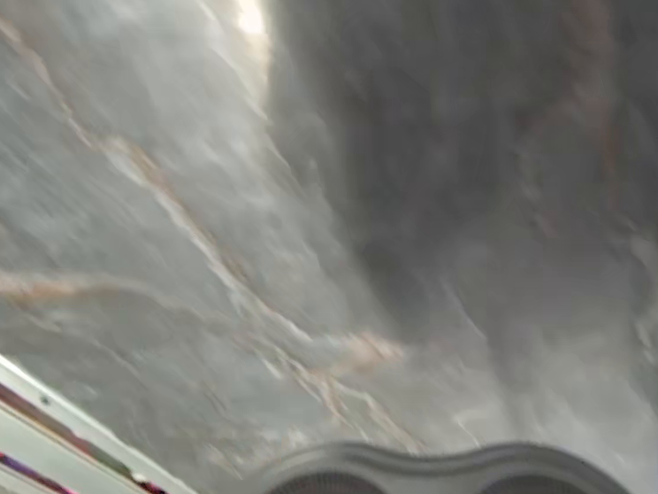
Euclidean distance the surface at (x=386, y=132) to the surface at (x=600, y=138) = 3.3 cm
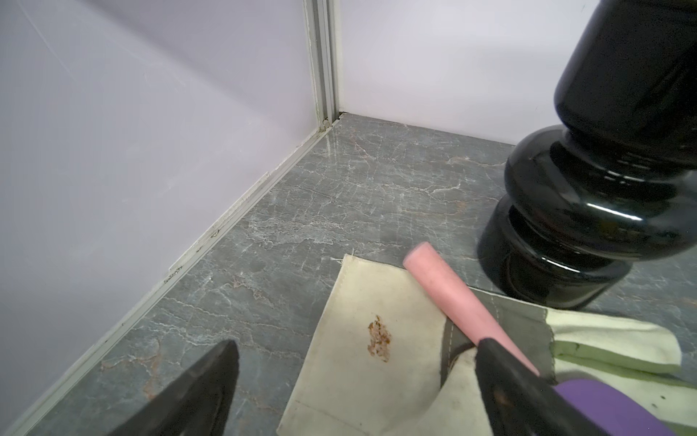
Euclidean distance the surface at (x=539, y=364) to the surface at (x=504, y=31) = 38.0 cm
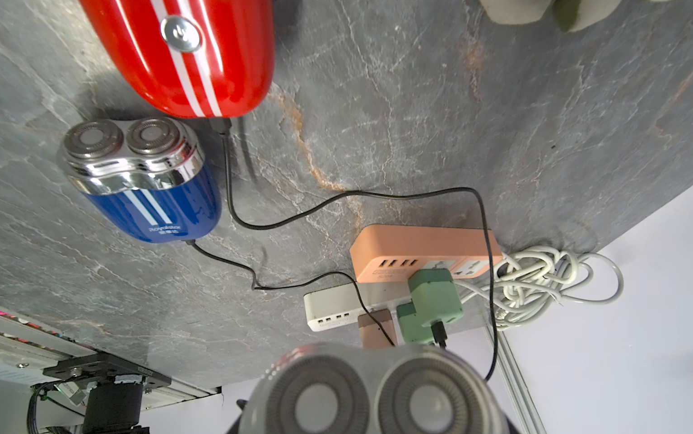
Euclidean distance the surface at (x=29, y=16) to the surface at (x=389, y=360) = 16.5 cm
